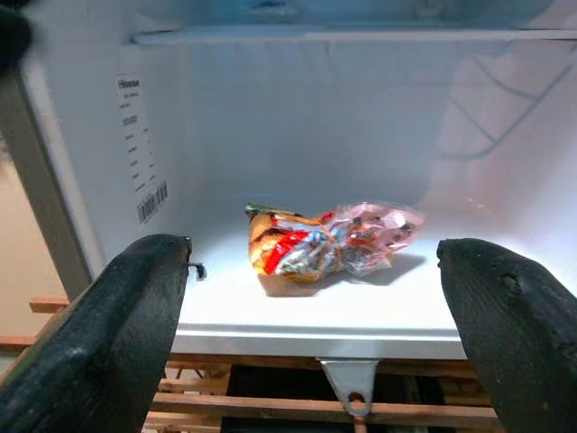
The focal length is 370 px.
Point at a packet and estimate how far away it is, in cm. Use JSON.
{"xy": [329, 240], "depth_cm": 31.0}
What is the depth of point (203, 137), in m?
0.41
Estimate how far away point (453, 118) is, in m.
0.39
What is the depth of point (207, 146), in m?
0.42
